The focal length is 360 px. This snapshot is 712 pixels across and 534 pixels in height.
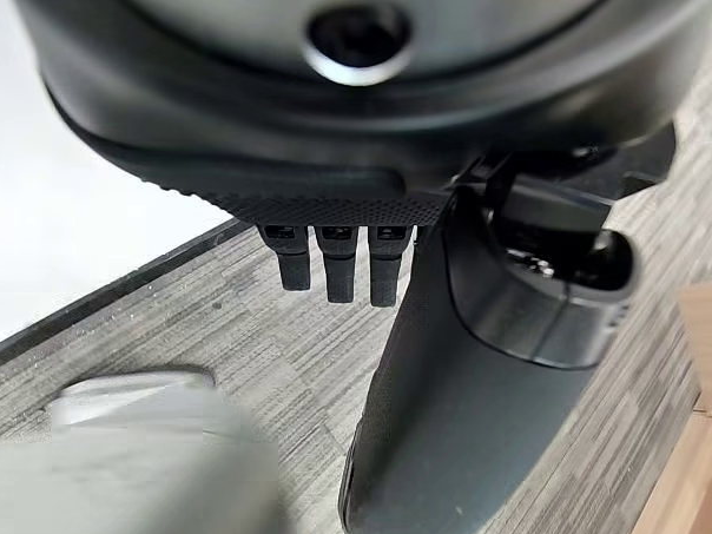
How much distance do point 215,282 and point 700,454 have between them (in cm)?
131.1

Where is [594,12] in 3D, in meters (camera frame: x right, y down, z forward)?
(0.025, -0.027, 0.038)

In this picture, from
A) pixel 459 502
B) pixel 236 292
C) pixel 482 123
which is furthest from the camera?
pixel 236 292

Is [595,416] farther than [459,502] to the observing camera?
Yes

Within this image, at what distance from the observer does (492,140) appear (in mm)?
50

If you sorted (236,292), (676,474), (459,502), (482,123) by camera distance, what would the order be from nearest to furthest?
1. (482,123)
2. (459,502)
3. (236,292)
4. (676,474)

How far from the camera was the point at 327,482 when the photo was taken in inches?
22.42

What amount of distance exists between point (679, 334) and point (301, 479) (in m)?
1.200

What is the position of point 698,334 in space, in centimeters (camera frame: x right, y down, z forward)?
(98.7, 19.3, 97.7)

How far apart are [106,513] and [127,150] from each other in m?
0.122

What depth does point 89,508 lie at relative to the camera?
11.4 cm

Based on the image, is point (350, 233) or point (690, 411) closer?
point (350, 233)

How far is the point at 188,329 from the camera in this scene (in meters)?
0.541

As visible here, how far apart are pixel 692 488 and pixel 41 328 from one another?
143.3 centimetres

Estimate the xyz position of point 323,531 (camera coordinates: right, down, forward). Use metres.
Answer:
(-0.051, 0.420, 0.551)

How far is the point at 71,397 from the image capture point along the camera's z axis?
0.463m

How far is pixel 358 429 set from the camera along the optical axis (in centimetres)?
8.7

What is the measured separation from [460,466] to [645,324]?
48.95 inches

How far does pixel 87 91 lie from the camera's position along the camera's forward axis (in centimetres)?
5.0

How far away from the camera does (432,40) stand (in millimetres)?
41

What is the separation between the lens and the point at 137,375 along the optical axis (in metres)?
0.497

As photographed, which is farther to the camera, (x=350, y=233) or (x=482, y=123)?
(x=350, y=233)

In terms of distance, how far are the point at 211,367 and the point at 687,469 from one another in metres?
1.233
